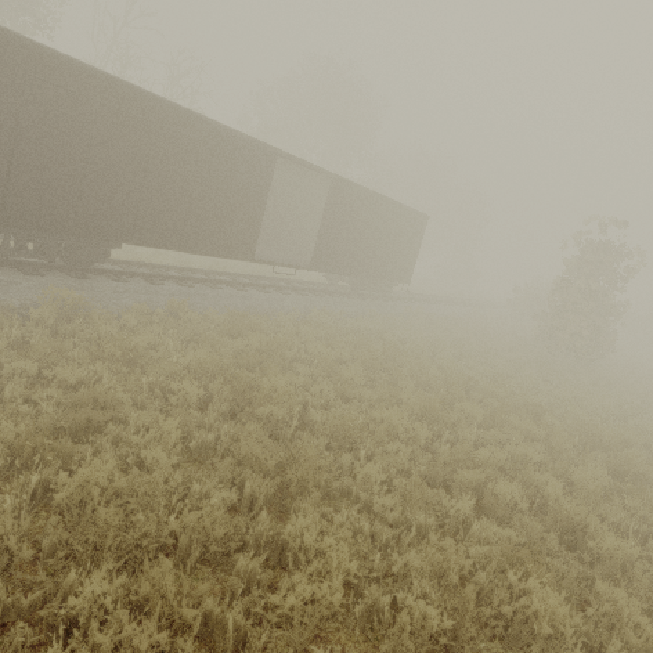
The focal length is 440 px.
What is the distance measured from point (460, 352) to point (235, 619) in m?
14.5

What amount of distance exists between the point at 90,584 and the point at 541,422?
28.5 ft

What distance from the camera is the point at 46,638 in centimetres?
375

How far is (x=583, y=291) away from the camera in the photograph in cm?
1937

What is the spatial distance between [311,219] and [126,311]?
12.0 meters

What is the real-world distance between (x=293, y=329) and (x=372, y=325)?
16.1ft

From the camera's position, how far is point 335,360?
1172cm

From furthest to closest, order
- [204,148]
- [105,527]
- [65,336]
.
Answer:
1. [204,148]
2. [65,336]
3. [105,527]

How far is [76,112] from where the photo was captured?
979 centimetres

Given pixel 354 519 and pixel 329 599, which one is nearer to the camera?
pixel 329 599

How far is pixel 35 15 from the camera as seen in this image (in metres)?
20.5

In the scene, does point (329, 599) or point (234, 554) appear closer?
point (329, 599)

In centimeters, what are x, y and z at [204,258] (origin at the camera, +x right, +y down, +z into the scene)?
(-588, -345, 2224)

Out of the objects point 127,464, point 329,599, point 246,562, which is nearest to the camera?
point 329,599

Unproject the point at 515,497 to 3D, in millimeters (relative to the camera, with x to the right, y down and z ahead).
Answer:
(2805, 2495, 6452)

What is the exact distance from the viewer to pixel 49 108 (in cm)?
943

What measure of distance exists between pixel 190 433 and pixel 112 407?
45.7 inches

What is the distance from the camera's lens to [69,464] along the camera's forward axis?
5.34 metres

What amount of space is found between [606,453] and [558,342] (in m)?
12.8

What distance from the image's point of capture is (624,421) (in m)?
12.7

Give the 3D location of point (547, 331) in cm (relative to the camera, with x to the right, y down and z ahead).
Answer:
(1188, 22, 2272)

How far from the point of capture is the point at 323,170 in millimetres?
15351

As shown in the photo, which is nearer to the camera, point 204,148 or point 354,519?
point 354,519
